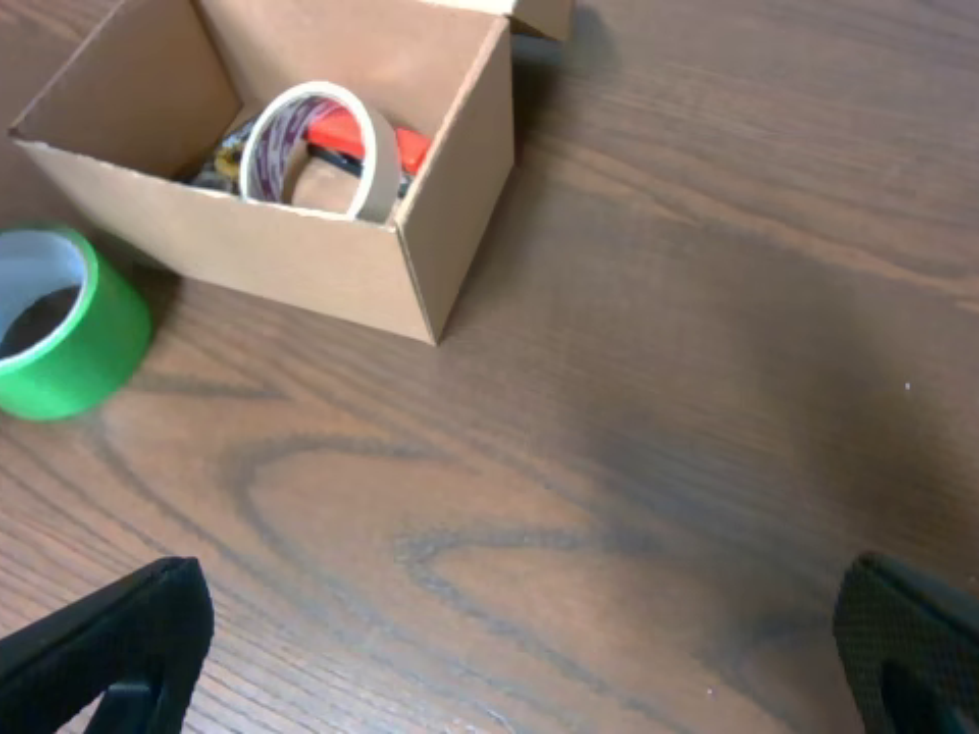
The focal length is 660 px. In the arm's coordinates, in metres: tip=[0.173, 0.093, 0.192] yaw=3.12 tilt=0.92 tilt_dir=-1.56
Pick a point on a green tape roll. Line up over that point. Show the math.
Green tape roll: at (45, 380)
Spot straight below the gripper: (539, 680)
Offset right in the picture ≈ -0.234 m
Offset up in the picture ≈ 0.125 m
Picture right, in the arm's axes = (cos(yaw), sin(yaw)) = (cos(3.12), sin(3.12)) = (-1.000, 0.022)
Picture up, in the arm's axes = (-sin(yaw), cos(yaw)) = (-0.022, -1.000)
Move = offset right × picture right + offset up × picture up = -0.234 × (-1.000, 0.022) + 0.125 × (-0.022, -1.000) = (0.231, -0.130) m
New position = tip + move = (0.173, 0.093) + (0.231, -0.130) = (0.404, -0.037) m
Distance to move = √(0.231² + (-0.130)²) = 0.265 m
Lined up before moving (within 0.02 m)? 0.265 ≥ 0.02, so no
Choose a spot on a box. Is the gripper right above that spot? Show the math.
Box: at (182, 64)
Spot straight below the gripper: (539, 680)
Offset right in the picture ≈ -0.196 m
Offset up in the picture ≈ 0.303 m
Picture right, in the arm's axes = (cos(yaw), sin(yaw)) = (cos(3.12), sin(3.12)) = (-1.000, 0.022)
Picture up, in the arm's axes = (-sin(yaw), cos(yaw)) = (-0.022, -1.000)
Move = offset right × picture right + offset up × picture up = -0.196 × (-1.000, 0.022) + 0.303 × (-0.022, -1.000) = (0.189, -0.307) m
New position = tip + move = (0.173, 0.093) + (0.189, -0.307) = (0.362, -0.214) m
Distance to move = √(0.189² + (-0.307)²) = 0.361 m
Lined up (within 0.02 m)? 0.361 ≥ 0.02, so no
